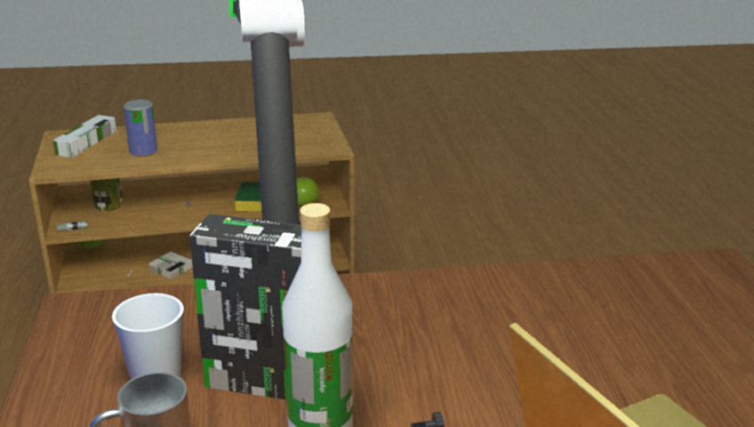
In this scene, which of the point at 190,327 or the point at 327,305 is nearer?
the point at 327,305

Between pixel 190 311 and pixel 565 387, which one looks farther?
pixel 190 311

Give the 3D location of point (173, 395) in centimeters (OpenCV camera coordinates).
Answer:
(-23.8, 21.3, 101.2)

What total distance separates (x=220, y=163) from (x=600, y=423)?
1375 millimetres

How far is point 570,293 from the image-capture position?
132.0 centimetres

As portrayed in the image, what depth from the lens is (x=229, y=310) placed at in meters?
1.044

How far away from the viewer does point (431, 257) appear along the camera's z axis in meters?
3.193

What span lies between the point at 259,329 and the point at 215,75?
13.940 feet

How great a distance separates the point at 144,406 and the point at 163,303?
0.139 metres

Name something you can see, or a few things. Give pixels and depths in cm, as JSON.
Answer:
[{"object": "cup", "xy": [150, 342], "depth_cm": 103.4}]

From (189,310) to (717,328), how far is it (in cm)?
76.3

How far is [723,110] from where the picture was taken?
464.2 centimetres

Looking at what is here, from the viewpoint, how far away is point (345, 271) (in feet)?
7.510

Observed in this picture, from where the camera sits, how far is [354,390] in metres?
1.106

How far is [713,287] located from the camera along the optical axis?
1.338 metres

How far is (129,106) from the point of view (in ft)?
6.570

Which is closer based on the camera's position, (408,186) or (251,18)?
(251,18)

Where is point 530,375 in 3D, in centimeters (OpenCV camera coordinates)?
(16.1, 17.0, 90.8)
